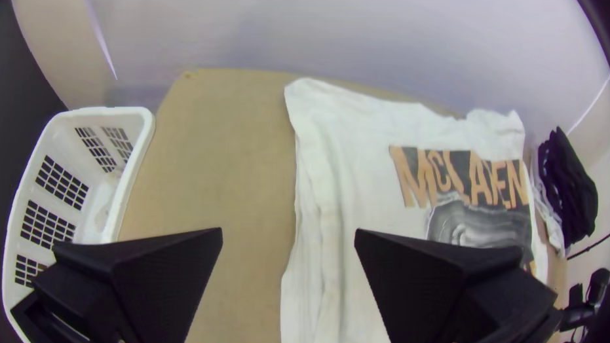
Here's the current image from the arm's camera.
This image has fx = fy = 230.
Prompt: Where along the depth axis is the spot at (192,301), counting from the camera? A rough figure will do. Don't use digits.
Response: Seven centimetres

Prompt: Tell me how far into the scene the spot at (245,28) sits, measured from the camera. A rough figure will do. Don't use digits.
Response: Forty-three centimetres

Prompt: What is the Euclidean distance between the spot at (157,292) and the spot at (396,180)? A rough figure will do. Don't use digits.
Response: Thirty-three centimetres

Prompt: Of the two, the spot at (420,270) and the spot at (344,12), which one is farther back?
Response: The spot at (344,12)

Prompt: I'd like the distance from the camera to the spot at (159,63). A rough figure will do. Don't use digits.
Response: Forty-nine centimetres

Prompt: If you stretched a string from the spot at (420,270) straight to the spot at (245,28), how long would it be? A rough figure will do. Don't use digits.
Response: Fifty-four centimetres

Prompt: Give the 3D distance separating the spot at (344,12) and the spot at (192,301). A rough figure will do. Don't use digits.
Response: Fifty-two centimetres

